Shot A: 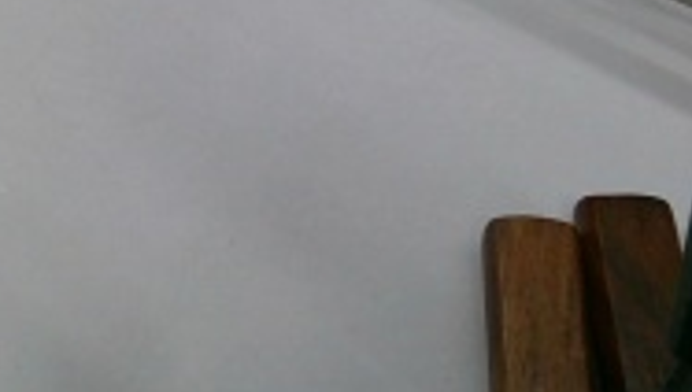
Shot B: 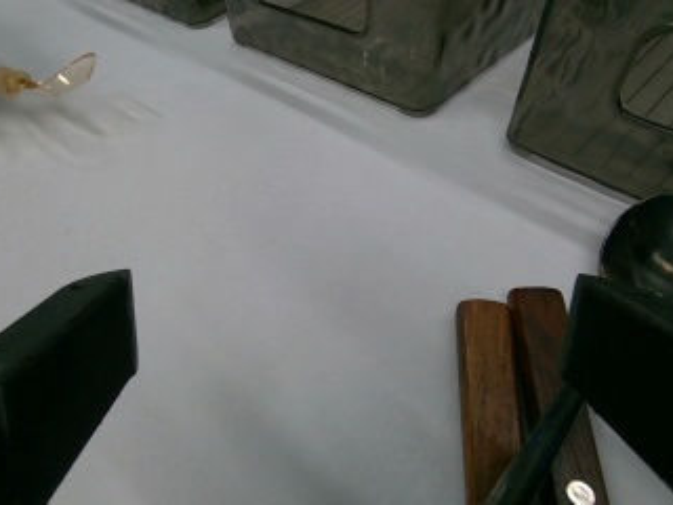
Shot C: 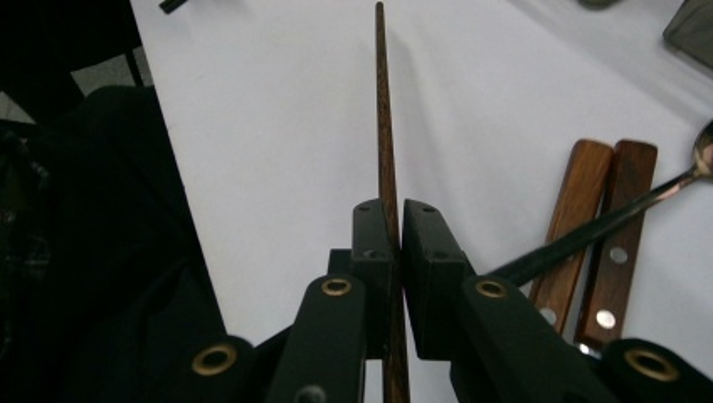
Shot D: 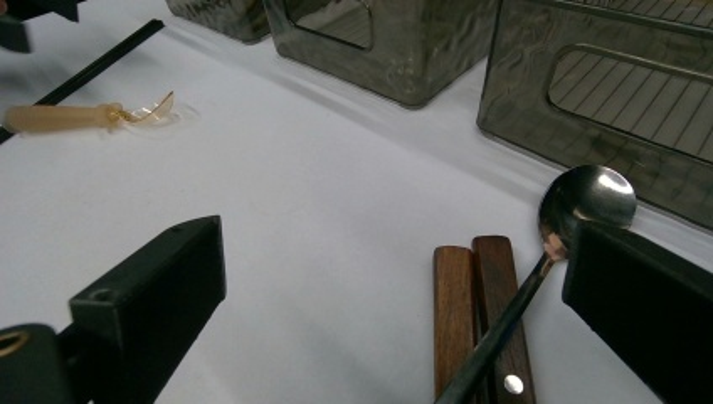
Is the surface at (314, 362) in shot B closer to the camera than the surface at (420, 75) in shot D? yes
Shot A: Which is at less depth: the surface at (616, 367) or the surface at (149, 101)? the surface at (616, 367)
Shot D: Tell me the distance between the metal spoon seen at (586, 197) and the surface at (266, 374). 151 millimetres
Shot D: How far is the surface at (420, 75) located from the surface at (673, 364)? 186 millimetres
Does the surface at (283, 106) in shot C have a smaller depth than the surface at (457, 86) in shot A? no
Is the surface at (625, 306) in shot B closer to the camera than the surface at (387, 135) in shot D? yes
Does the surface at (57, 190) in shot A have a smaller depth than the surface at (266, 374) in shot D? no
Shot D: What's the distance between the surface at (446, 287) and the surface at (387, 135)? 109 millimetres
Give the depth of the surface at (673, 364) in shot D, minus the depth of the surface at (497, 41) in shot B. -171 millimetres
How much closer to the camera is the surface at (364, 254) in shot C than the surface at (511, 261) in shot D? 71 millimetres
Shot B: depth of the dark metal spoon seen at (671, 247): 152 millimetres
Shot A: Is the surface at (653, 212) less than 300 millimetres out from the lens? yes
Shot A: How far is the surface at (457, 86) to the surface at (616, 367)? 69 millimetres
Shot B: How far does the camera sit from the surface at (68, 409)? 60 millimetres
